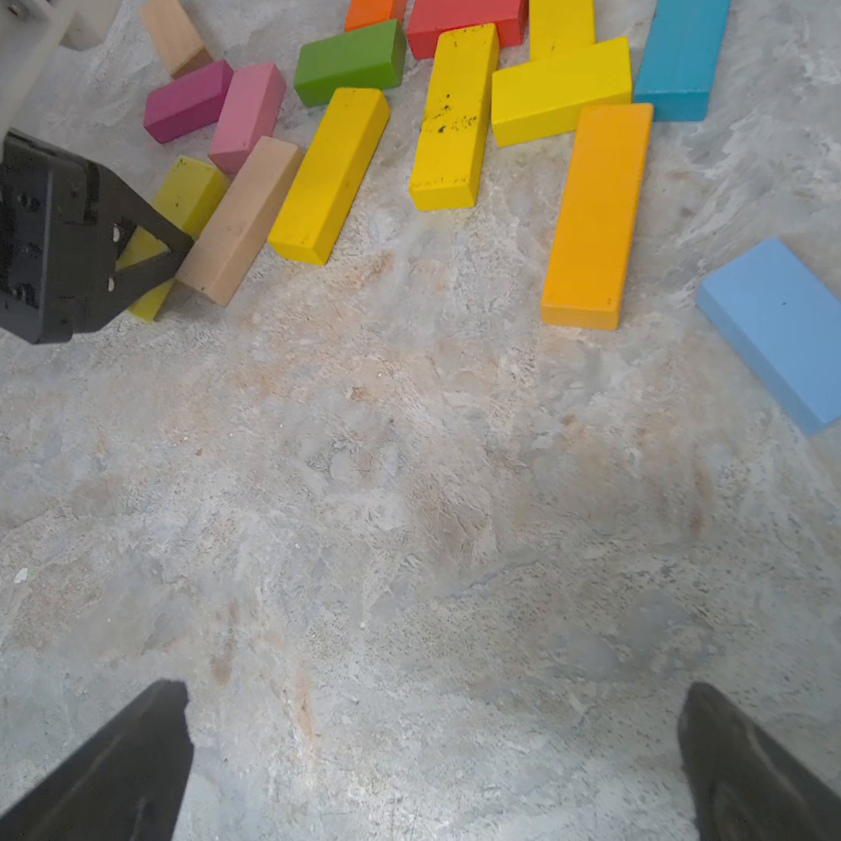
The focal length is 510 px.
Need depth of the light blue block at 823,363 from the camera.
0.164 m
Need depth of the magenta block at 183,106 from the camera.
0.326 m
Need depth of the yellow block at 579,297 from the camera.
0.198 m
